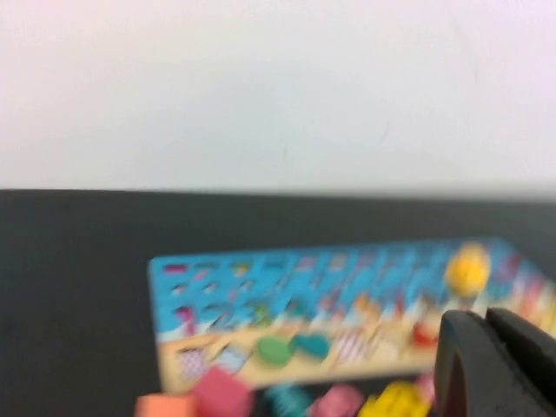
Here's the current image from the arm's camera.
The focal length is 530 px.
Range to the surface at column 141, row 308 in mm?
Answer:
about 502 mm
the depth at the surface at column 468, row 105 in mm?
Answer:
about 711 mm
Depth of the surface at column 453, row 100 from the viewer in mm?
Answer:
about 702 mm
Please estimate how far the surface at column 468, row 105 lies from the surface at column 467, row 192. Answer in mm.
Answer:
about 135 mm
